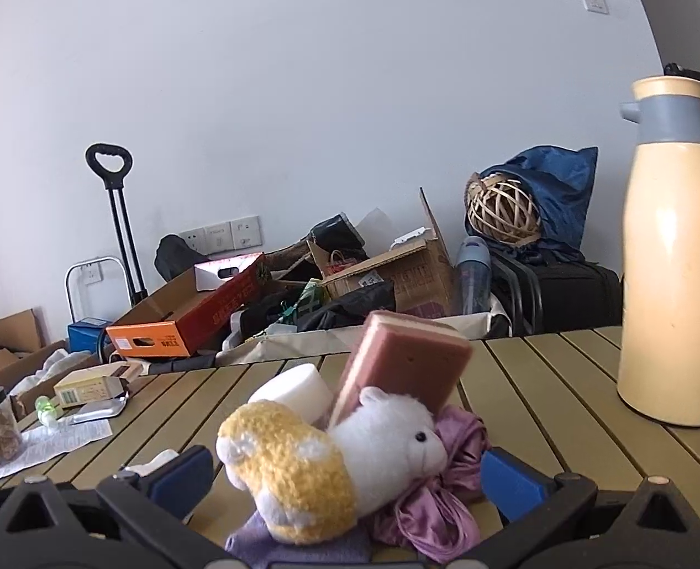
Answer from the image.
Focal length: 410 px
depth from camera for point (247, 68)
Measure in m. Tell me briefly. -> Looks like 1.103 m.
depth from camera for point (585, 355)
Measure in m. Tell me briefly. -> Looks like 0.470 m.
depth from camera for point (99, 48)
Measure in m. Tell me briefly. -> Looks like 1.101 m.
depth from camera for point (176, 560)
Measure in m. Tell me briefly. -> Looks like 0.051 m.
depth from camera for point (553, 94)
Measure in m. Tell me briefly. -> Looks like 1.041 m.
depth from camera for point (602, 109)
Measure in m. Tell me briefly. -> Looks like 1.026 m.
